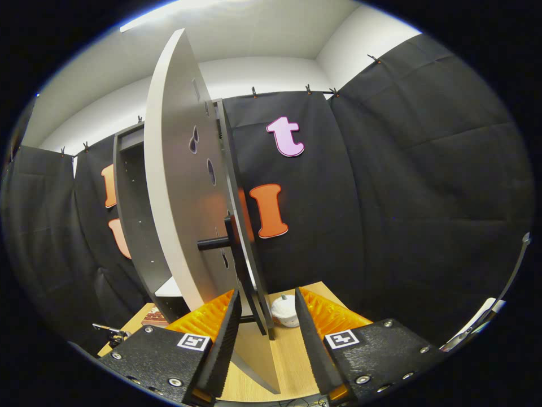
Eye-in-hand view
Query: Looking from the camera, how much further away is the spot at (x=384, y=236) than the spot at (x=197, y=258)? Roughly is fine.
Result: ~602 millimetres
Query: Which one is deeper in the image, the spot at (x=210, y=334) or the spot at (x=397, y=253)?
Result: The spot at (x=397, y=253)
Query: camera to the spot at (x=134, y=263) distance pls
Roughly is fine.
Result: ~352 millimetres
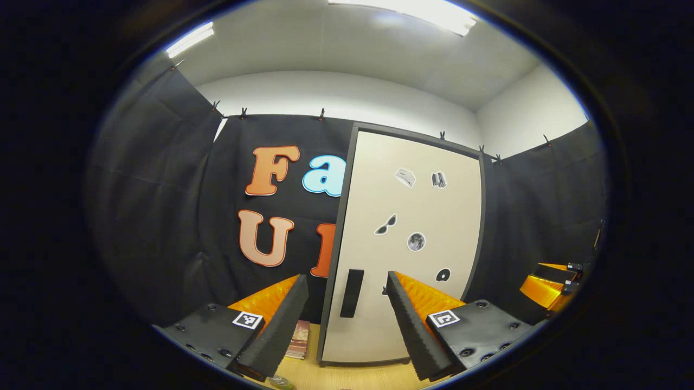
Query: Which one is deeper in the image, the spot at (x=479, y=133) or the spot at (x=425, y=182)?
Result: The spot at (x=479, y=133)
Query: camera to the spot at (x=381, y=181) distance pls
Roughly is fine.
Result: ~375 millimetres
